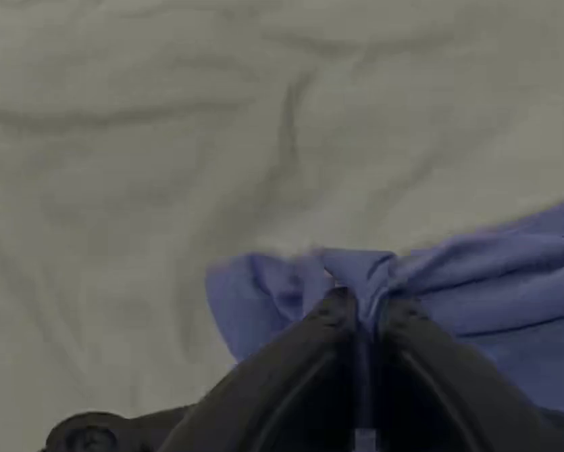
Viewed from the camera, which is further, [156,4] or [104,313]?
[156,4]

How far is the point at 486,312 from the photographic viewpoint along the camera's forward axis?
0.157 m

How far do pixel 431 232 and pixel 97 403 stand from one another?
0.206m

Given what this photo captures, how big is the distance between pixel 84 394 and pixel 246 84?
0.215 meters

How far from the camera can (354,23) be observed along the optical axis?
266mm

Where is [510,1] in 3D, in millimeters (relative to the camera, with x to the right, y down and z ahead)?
(214, -207, 273)

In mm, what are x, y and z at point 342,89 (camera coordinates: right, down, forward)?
(39, -91, 243)

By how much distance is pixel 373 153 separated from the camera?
0.738ft

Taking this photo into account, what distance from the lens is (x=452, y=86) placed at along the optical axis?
24.0cm

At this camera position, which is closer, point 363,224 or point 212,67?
point 363,224

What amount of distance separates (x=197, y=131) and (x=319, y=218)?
0.313 ft

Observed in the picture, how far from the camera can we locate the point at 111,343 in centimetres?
19.5

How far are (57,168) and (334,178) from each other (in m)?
0.183

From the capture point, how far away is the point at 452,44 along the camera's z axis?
25.5 centimetres

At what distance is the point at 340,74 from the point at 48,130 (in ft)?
0.707

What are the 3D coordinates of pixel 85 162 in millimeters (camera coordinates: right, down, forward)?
(-130, -34, 234)

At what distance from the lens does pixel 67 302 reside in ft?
0.668

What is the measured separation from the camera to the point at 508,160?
217 mm

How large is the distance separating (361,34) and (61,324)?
28.2 cm

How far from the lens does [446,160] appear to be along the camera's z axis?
22.0cm

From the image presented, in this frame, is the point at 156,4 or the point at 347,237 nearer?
the point at 347,237
